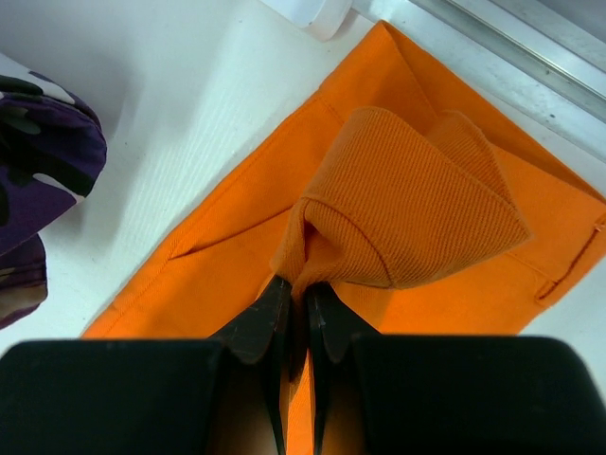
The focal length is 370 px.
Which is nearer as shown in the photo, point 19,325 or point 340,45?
point 340,45

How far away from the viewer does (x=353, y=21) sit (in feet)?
0.639

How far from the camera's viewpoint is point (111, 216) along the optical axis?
0.854 ft

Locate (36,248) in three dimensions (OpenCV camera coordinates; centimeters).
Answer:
(-15.3, 1.3, 21.4)

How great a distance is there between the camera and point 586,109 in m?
0.196

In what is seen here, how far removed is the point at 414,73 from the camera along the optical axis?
19.6 centimetres

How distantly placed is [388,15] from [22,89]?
0.183 meters

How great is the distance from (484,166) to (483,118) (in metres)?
0.059

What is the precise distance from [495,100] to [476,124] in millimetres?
17

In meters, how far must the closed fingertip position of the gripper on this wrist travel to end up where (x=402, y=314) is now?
0.093

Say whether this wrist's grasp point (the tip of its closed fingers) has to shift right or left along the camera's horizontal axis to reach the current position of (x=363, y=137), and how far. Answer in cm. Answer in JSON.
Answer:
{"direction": "right", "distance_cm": 2.3}

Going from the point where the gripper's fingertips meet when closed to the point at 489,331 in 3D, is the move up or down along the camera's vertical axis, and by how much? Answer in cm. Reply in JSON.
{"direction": "down", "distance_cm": 4.0}

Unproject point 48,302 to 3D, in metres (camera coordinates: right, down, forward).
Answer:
(-0.202, 0.062, 0.296)

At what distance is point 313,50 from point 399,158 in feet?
0.337

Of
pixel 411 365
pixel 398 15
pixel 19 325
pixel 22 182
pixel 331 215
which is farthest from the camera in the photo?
pixel 19 325

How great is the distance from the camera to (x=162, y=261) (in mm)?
260

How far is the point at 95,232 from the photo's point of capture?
0.876 feet

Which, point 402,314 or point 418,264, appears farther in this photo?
point 402,314

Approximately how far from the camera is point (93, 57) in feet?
0.745

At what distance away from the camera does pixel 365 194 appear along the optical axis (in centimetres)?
12.5

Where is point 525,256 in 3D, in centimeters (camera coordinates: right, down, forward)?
(11.9, 1.6, 19.5)

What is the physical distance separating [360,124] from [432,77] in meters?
0.081

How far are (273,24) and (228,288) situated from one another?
165 mm

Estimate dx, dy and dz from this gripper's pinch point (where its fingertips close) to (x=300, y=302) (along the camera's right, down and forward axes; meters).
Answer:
(0.000, 0.003, -0.034)

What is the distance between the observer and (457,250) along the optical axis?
0.127 meters

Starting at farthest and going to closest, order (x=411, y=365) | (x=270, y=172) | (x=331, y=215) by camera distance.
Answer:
(x=270, y=172)
(x=331, y=215)
(x=411, y=365)

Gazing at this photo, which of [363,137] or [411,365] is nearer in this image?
[411,365]
